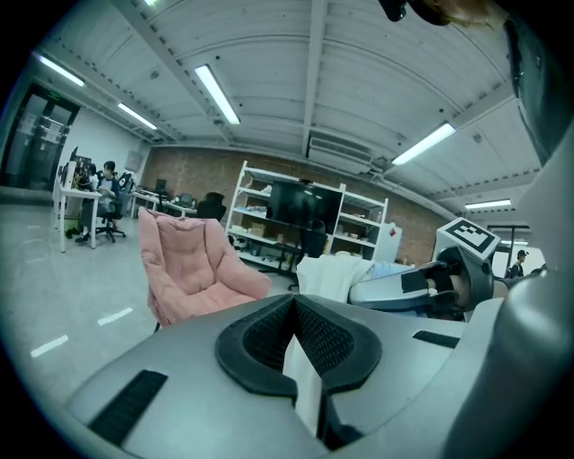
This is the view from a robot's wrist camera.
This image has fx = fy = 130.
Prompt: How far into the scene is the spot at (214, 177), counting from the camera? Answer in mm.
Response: 3167 mm

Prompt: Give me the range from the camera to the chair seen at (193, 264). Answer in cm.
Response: 78.1 cm

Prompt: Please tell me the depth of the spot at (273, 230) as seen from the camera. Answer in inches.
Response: 121.6 in

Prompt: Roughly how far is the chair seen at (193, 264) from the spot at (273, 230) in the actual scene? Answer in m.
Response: 2.328 m

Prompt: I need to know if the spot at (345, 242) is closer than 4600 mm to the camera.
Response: yes

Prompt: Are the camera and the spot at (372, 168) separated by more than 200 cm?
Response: yes

